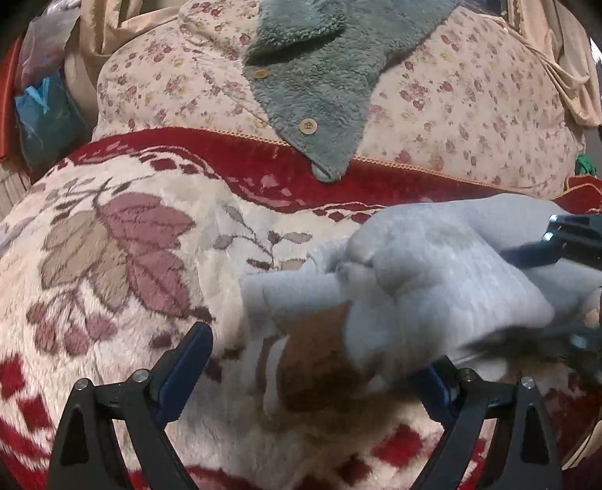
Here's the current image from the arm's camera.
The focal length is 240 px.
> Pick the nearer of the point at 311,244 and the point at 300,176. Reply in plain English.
It's the point at 311,244.
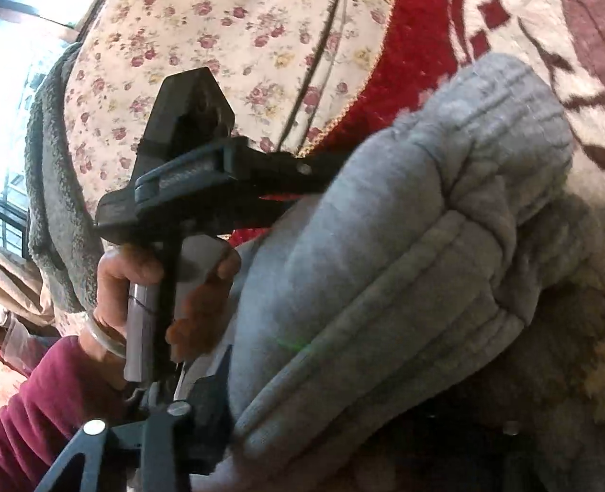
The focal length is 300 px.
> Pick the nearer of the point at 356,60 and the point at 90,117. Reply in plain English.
It's the point at 356,60.
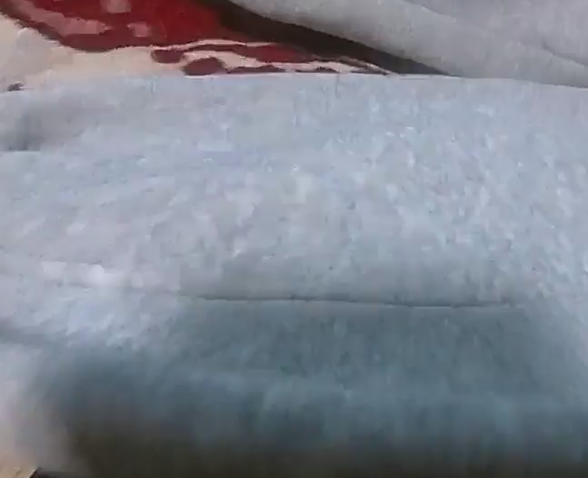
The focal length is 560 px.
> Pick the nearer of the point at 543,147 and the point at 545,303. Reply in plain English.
It's the point at 545,303.
